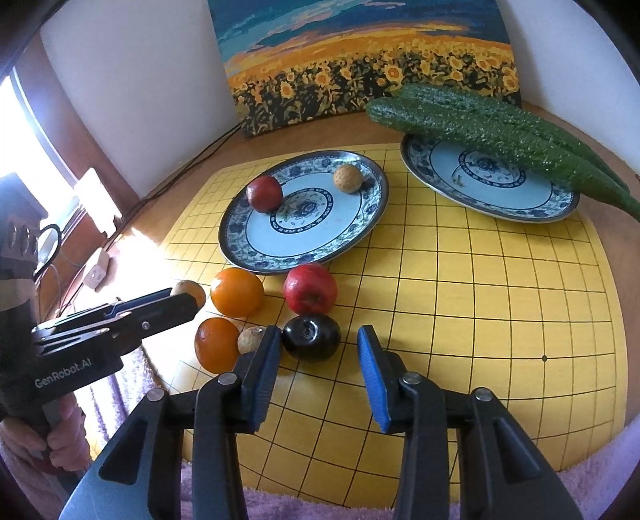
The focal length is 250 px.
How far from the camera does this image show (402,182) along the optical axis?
19.4 cm

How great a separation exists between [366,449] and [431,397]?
5.8cm

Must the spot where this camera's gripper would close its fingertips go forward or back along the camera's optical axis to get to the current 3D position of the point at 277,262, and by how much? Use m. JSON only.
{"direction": "forward", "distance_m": 0.043}

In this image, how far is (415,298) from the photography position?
0.14 meters

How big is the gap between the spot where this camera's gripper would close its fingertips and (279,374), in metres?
0.04

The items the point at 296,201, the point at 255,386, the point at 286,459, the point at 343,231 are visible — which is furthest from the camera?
the point at 296,201

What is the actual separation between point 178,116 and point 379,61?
0.40 metres

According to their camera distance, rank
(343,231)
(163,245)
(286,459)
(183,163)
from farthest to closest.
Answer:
(183,163) > (163,245) > (343,231) > (286,459)

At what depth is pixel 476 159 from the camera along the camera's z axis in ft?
0.59

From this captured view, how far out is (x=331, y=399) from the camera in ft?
0.38

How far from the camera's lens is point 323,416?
11.1cm

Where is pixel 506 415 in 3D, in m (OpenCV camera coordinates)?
(0.058, 0.047, 0.050)

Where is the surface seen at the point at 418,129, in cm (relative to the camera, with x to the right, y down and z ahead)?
(8.6, -12.3, 18.0)

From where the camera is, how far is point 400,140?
0.798 ft

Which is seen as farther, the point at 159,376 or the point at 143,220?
the point at 143,220

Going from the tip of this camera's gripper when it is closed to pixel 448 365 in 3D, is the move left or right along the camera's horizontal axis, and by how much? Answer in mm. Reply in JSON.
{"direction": "right", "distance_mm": 64}

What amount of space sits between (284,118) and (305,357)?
38.7cm

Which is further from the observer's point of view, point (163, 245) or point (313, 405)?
point (163, 245)

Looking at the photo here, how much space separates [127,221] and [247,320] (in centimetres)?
44.6

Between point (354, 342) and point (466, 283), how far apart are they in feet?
0.25

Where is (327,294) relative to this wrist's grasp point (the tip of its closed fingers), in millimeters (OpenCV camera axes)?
(2, -22, 1)

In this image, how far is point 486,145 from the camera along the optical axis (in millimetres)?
145

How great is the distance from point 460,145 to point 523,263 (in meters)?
0.11

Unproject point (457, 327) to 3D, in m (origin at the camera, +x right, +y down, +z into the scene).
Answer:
(0.074, 0.033, 0.116)

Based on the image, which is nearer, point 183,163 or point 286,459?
point 286,459

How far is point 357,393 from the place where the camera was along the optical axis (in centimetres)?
11.4

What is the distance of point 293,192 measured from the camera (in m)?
0.22
